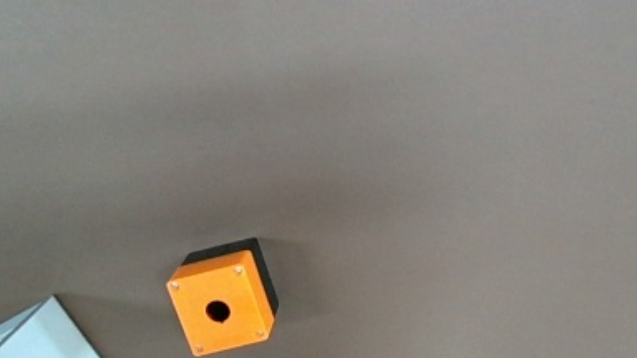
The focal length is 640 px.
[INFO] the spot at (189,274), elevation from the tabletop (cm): 5.7
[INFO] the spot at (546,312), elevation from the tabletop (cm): 0.0
